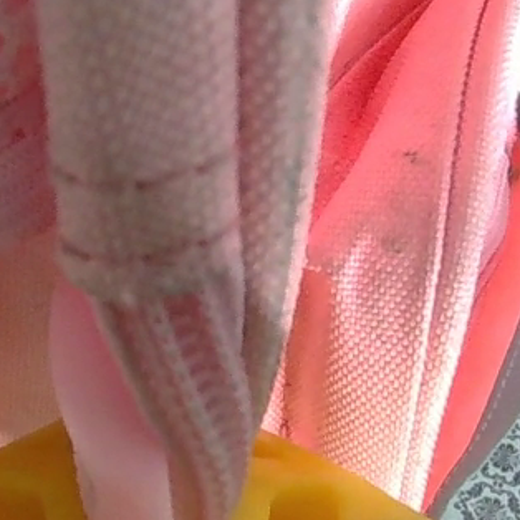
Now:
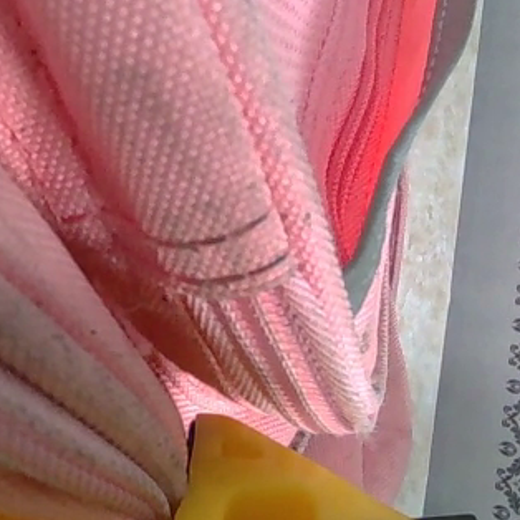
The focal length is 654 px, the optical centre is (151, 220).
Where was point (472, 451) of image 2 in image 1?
out of view
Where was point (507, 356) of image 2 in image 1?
out of view
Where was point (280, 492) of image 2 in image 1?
on the gripper
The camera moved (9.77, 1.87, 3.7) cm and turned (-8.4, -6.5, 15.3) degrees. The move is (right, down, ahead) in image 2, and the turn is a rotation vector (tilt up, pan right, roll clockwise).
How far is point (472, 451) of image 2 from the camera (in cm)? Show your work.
In image 1: out of view, so can't triangulate
Estimated depth ≈ 64.0 cm
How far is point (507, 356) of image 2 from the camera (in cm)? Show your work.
In image 1: out of view, so can't triangulate
Estimated depth ≈ 63.9 cm
